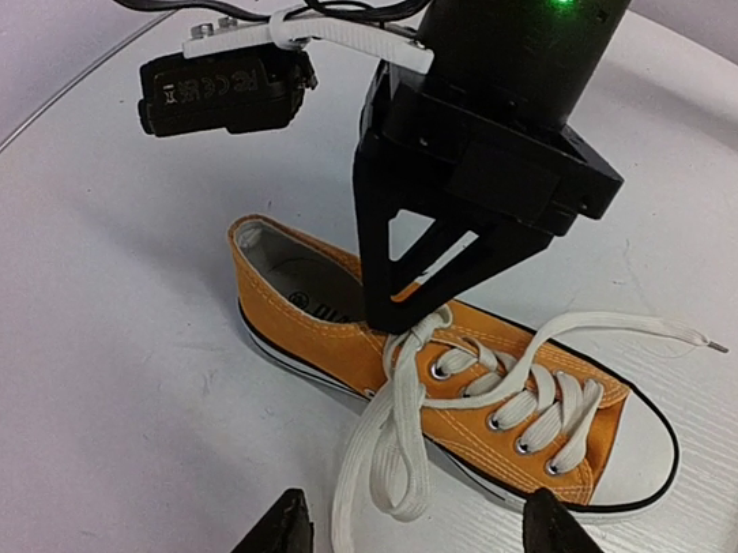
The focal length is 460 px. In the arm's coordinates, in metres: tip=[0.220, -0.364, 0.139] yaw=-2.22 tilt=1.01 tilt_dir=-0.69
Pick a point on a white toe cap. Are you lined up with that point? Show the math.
White toe cap: pixel (639, 477)
Where the gripper would land, going straight down: (406, 522)
Offset right in the picture ≈ 0.104 m
Offset up in the picture ≈ 0.012 m
Picture right, in the arm's axes = (cos(yaw), sin(yaw)) = (cos(-2.22), sin(-2.22)) = (-0.605, -0.797)
Picture up, in the arm's axes = (-sin(yaw), cos(yaw)) = (0.797, -0.605)
Move = offset right · picture right + offset up · picture up = 0.104 · (-0.605, -0.797) + 0.012 · (0.797, -0.605) = (-0.053, -0.090) m
Target = tip + move = (0.220, -0.364) + (-0.053, -0.090) = (0.167, -0.454) m
Length of the move = √((-0.053)² + (-0.090)²) = 0.104 m
Lined up (within 0.02 m)? 0.104 ≥ 0.02, so no
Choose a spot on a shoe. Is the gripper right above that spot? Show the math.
Shoe: pixel (520, 410)
Where the gripper would land, going straight down: (406, 522)
Offset right in the picture ≈ 0.046 m
Offset up in the picture ≈ 0.045 m
Picture right, in the arm's axes = (cos(yaw), sin(yaw)) = (cos(-2.22), sin(-2.22)) = (-0.605, -0.797)
Picture up, in the arm's axes = (-sin(yaw), cos(yaw)) = (0.797, -0.605)
Move = offset right · picture right + offset up · picture up = 0.046 · (-0.605, -0.797) + 0.045 · (0.797, -0.605) = (0.008, -0.064) m
Target = tip + move = (0.220, -0.364) + (0.008, -0.064) = (0.228, -0.428) m
Length of the move = √(0.008² + (-0.064)²) = 0.064 m
Lined up (within 0.02 m)? 0.064 ≥ 0.02, so no
